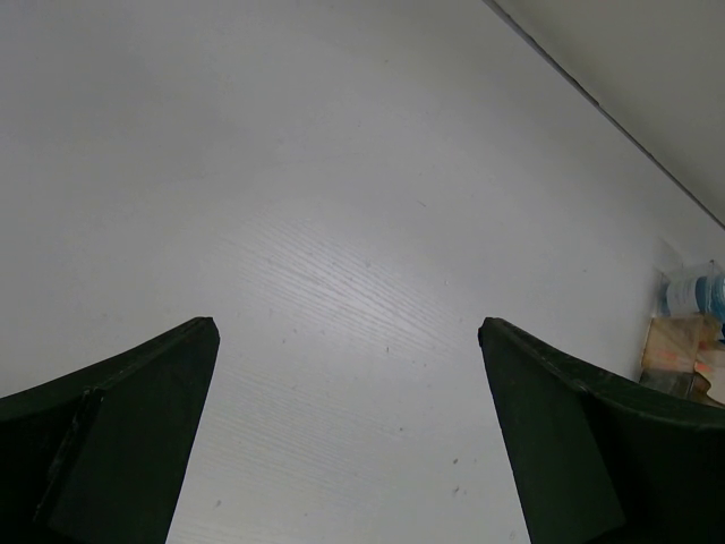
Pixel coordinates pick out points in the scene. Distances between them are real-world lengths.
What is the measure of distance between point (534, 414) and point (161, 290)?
0.288 m

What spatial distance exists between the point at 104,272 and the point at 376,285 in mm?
216

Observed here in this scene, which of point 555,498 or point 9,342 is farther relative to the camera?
point 9,342

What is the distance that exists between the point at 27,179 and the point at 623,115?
686 millimetres

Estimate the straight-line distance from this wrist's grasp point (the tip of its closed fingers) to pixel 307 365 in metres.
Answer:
0.228

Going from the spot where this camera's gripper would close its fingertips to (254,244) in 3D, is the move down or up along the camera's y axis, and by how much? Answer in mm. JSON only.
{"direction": "up", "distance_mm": 44}

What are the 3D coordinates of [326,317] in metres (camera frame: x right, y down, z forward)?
(-0.033, 0.034, 0.379)

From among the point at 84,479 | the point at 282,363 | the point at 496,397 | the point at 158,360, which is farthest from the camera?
the point at 282,363

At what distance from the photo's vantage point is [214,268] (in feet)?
1.119

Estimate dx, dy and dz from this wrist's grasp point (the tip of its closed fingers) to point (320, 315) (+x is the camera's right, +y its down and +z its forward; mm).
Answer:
(-33, 15, 227)

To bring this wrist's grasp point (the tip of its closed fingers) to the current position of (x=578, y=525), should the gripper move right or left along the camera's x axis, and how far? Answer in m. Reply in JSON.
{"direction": "right", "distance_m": 0.047}

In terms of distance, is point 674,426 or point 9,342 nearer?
point 674,426

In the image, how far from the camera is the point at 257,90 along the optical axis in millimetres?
373

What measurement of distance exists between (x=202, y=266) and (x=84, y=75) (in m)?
0.159

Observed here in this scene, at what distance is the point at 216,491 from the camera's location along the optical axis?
325mm

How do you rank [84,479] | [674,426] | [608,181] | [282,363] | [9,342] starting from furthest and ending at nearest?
[608,181]
[282,363]
[9,342]
[84,479]
[674,426]

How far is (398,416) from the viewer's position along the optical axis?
0.400 meters

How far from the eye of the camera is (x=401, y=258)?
420 millimetres

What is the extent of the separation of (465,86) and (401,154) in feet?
0.410

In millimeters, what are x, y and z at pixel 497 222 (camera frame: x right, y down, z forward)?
(144, -61, 482)

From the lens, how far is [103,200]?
31.1 centimetres

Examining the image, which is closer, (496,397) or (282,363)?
(496,397)

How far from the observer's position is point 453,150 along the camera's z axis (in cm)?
46.4

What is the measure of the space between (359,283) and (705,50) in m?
0.480

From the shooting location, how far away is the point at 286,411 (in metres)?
0.354

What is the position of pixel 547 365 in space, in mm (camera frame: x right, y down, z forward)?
(41, 20, 99)

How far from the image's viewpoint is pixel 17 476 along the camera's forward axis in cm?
6.5
